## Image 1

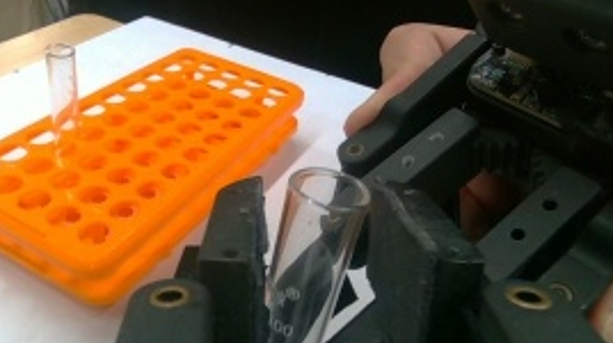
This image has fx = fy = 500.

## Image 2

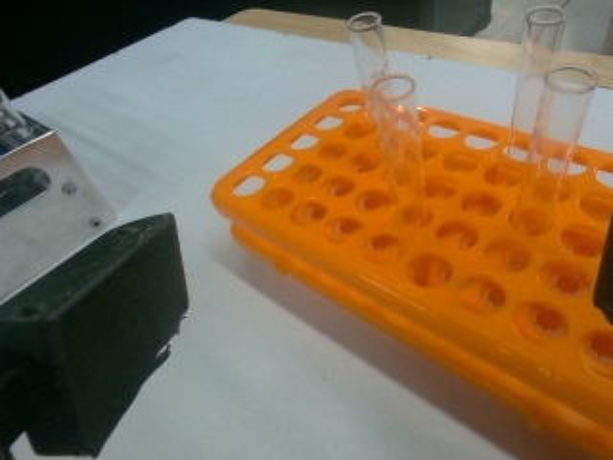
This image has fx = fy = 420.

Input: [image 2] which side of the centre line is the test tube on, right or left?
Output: right
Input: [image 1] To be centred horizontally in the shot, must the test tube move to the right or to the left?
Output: right
